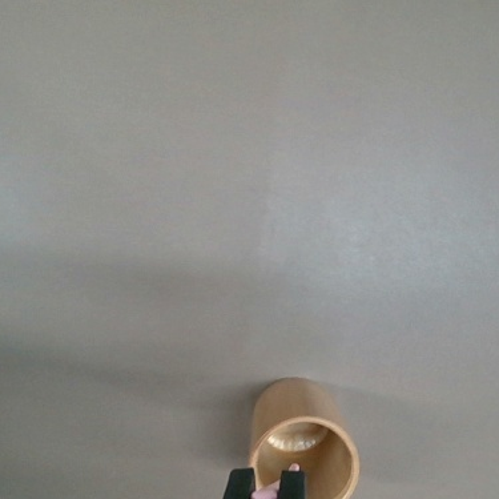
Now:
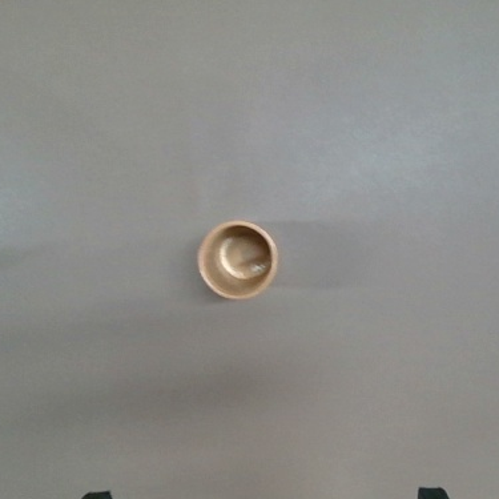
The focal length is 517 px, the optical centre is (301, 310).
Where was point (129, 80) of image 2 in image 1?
[198, 168]
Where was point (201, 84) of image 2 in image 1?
[289, 196]
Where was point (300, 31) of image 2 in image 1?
[427, 165]
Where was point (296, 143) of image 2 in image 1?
[387, 296]
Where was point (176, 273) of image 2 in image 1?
[194, 420]
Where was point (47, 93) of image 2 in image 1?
[85, 157]
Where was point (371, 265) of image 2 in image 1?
[441, 462]
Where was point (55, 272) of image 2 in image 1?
[33, 383]
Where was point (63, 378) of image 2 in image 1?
out of view
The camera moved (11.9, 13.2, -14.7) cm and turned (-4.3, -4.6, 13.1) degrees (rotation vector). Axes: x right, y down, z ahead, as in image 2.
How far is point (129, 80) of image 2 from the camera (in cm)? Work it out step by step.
In image 1: (198, 168)
Lens distortion: small
With the camera's turn undone = (198, 168) rotated by (4.3, 4.6, -13.1) degrees = (205, 151)
Disparity in x = 205 - 129 = 76 px
Pixels from centre = 205 - 301 = -96 px
Depth = (focal length * move right - pixels from centre * move ahead) / disparity = (517 * 11.9 - (-96) * (-14.7)) / 76 = (6152.3 - 1411.2) / 76 = 4741.1 / 76 = 62.4 cm
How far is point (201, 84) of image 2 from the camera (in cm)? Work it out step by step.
In image 1: (289, 196)
Lens distortion: small
With the camera's turn undone = (289, 196) rotated by (4.3, 4.6, -13.1) degrees = (300, 156)
Disparity in x = 300 - 201 = 99 px
Pixels from centre = 300 - 301 = -1 px
Depth = (focal length * move right - pixels from centre * move ahead) / disparity = (517 * 11.9 - (-1) * (-14.7)) / 99 = (6152.3 - 14.7) / 99 = 6137.6 / 99 = 62.0 cm
